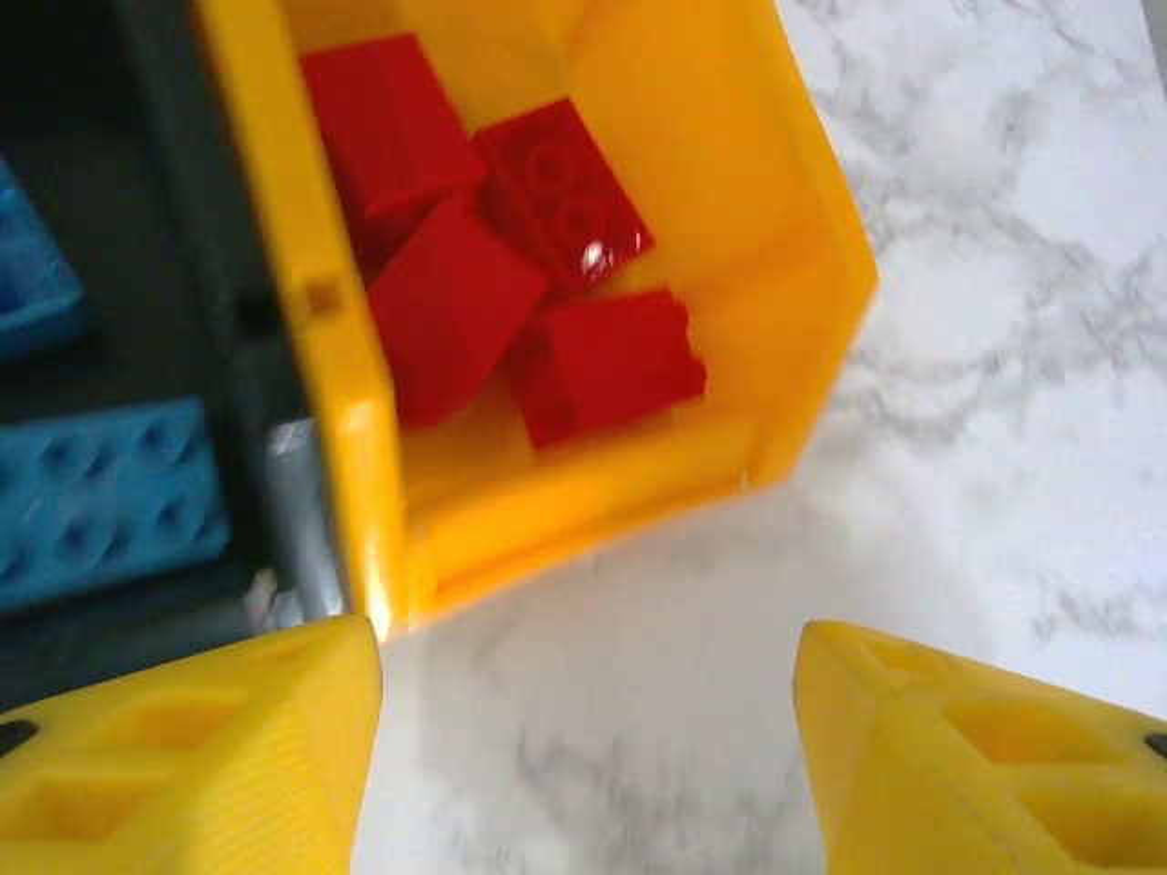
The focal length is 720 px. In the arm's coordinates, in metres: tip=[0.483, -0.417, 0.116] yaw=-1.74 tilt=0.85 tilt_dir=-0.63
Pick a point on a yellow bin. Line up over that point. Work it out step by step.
Yellow bin: pixel (768, 221)
Where the gripper would land: (418, 625)
Offset right in the picture ~ 0.061 m
Offset up in the picture ~ 0.095 m
Picture right, in the arm's axes = (cos(yaw), sin(yaw)) = (cos(-1.74), sin(-1.74)) = (-0.168, -0.986)
Picture up, in the arm's axes = (-sin(yaw), cos(yaw)) = (0.986, -0.168)
Move = offset right * picture right + offset up * picture up = 0.061 * (-0.168, -0.986) + 0.095 * (0.986, -0.168) = (0.083, -0.076) m
Goal = tip + move = (0.483, -0.417) + (0.083, -0.076) = (0.566, -0.493) m
Length of the move = sqrt(0.083**2 + (-0.076)**2) = 0.113 m
Already lined up (within 0.02 m)? 0.113 >= 0.02, so no
